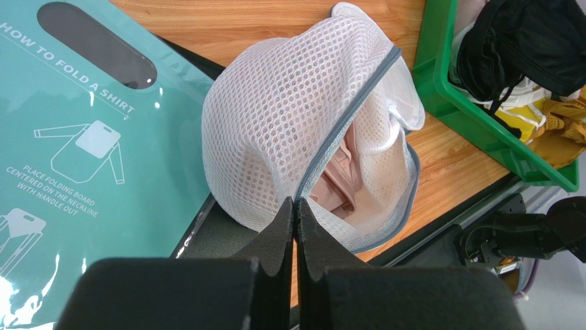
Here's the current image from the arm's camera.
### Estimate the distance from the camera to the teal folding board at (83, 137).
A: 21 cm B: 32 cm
A

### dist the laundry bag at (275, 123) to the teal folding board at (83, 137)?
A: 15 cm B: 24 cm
A

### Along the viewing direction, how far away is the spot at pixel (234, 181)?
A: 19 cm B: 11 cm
A

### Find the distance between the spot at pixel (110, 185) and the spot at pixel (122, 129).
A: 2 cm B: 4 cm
B

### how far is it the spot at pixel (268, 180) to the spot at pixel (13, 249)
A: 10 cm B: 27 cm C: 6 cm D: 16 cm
D

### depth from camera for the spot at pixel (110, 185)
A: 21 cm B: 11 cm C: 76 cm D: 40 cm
A

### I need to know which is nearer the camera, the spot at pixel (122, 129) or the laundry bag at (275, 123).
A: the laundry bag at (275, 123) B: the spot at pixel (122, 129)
A

